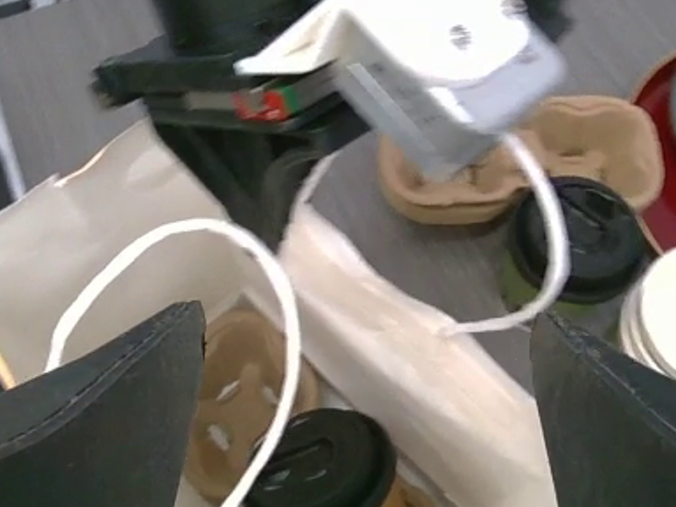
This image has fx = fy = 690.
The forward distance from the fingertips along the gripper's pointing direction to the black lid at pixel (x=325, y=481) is 5.4 centimeters.
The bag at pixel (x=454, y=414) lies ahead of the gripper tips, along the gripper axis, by 5.0 centimeters.
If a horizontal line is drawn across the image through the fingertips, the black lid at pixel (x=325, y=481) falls below it.
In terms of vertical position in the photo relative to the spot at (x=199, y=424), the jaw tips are further up.
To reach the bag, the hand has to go right.
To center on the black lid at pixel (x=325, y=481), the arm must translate left.
